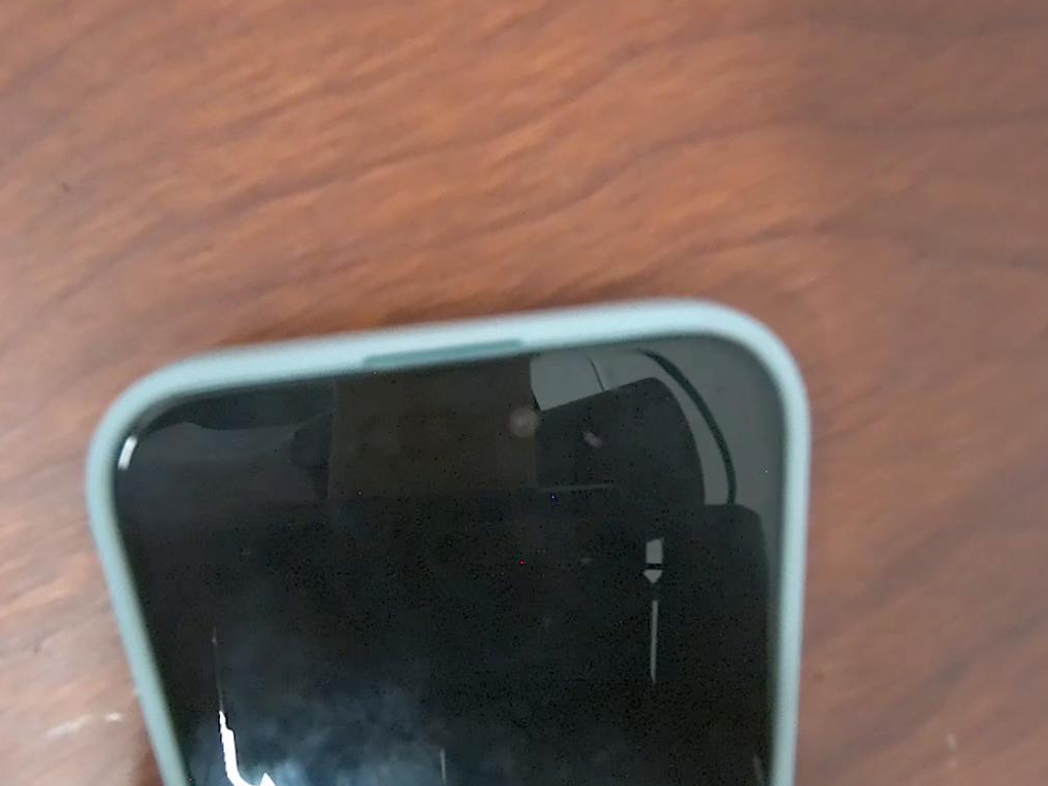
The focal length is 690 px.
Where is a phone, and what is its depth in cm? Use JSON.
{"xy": [454, 544], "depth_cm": 7.8}
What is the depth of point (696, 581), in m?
0.082
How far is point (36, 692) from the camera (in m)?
0.087
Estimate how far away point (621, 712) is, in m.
0.085
